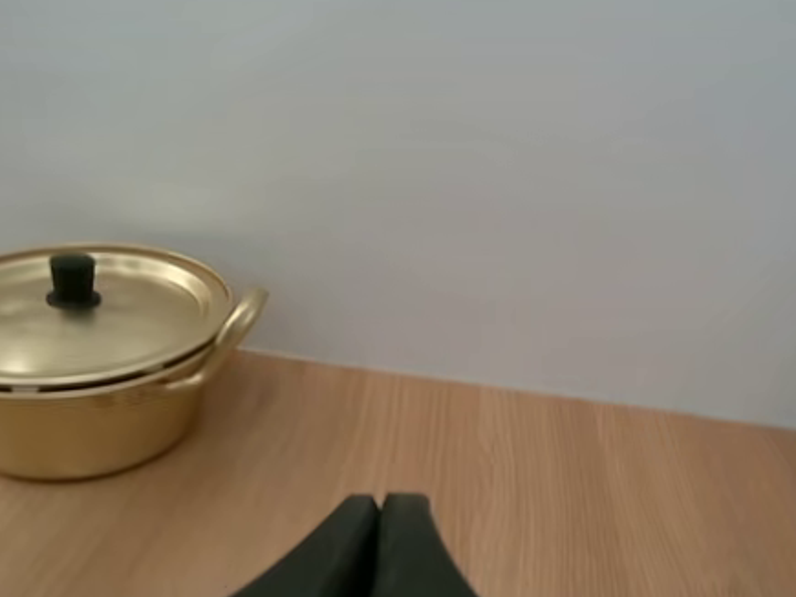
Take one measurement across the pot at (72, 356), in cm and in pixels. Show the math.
Actual span ~ 12.6 cm
Opposite edges: (71, 246), (71, 478)
Span in the image = 478 - 246 = 232 px
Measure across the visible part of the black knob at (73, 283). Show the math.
Actual span ~ 3.1 cm
Opposite edges: (73, 253), (73, 310)
Span in the image = 310 - 253 = 57 px
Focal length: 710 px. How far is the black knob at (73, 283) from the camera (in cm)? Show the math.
Distance from the camera = focal length * actual span / span in the image = 710 * 3.1 / 57 = 38.6 cm
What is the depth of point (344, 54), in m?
0.42
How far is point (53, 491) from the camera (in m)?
0.37
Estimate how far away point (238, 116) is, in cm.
44.4
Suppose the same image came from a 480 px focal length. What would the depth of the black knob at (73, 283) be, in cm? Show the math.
Distance from the camera = focal length * actual span / span in the image = 480 * 3.1 / 57 = 26.1 cm
